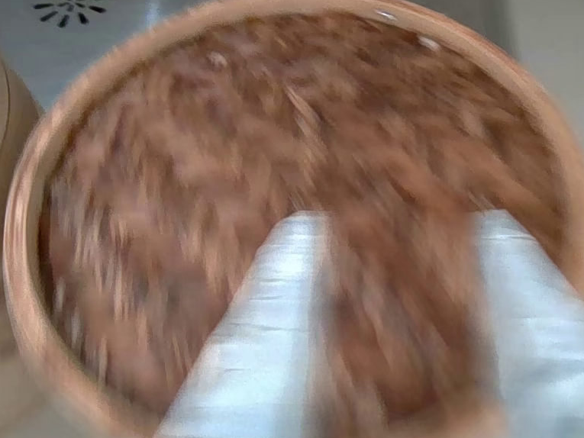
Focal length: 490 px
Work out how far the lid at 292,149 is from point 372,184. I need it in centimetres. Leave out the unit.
4.3
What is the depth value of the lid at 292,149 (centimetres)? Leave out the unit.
23.6
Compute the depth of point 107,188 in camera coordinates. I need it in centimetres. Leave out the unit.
24.0
